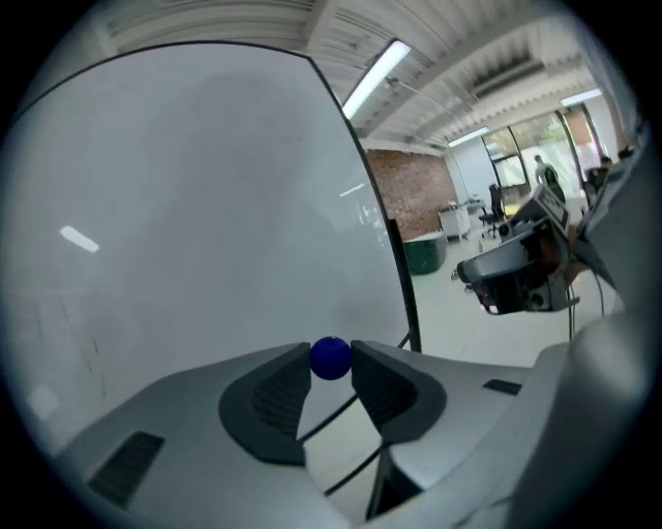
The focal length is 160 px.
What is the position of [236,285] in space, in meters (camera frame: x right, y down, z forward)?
(-0.126, 0.030, 0.189)

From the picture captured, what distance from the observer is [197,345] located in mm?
150

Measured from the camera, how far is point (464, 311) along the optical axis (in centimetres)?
158.4

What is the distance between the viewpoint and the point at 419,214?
355.9 cm

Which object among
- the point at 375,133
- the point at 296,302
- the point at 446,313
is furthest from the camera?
the point at 375,133

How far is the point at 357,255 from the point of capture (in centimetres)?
31.7

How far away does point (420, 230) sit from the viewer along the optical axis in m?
3.532

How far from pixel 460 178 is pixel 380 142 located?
10.741 feet

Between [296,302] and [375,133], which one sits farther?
[375,133]

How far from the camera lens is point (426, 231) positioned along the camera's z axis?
363.8 centimetres

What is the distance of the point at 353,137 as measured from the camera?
33.7 centimetres

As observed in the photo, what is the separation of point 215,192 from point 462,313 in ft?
7.850

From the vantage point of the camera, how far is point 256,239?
207 mm

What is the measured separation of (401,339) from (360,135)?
13.494 feet

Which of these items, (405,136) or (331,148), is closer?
(331,148)

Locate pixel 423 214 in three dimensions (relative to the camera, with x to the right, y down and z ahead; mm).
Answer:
(2388, -1267, 3631)

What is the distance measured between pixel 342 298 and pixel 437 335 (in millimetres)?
1772

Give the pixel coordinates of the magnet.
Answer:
(331, 359)
